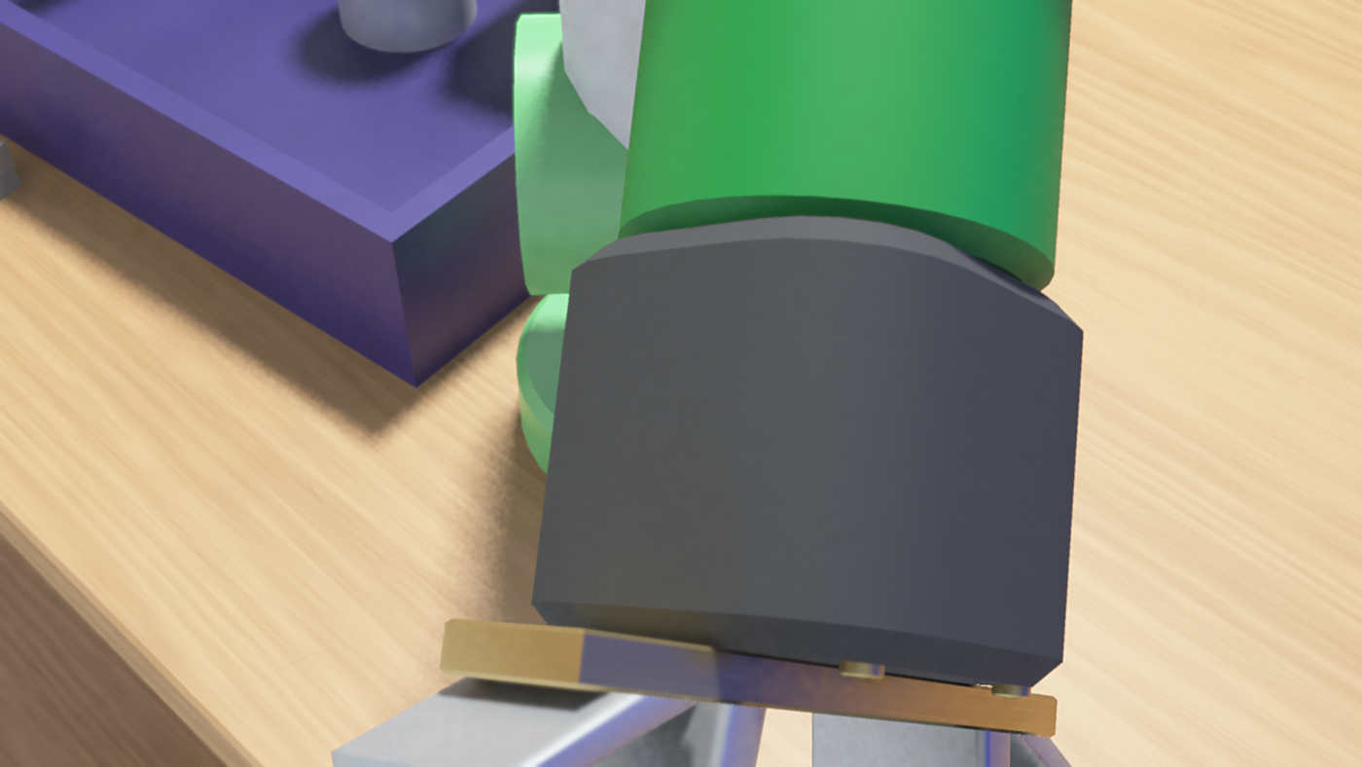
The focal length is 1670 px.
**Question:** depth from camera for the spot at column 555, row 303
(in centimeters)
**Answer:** 63.5 cm.

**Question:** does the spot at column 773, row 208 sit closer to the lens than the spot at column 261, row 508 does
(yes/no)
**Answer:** Yes.

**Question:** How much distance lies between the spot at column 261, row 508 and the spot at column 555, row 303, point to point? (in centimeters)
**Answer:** 13.3 cm.

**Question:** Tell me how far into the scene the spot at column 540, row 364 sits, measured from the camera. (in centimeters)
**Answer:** 61.2 cm.

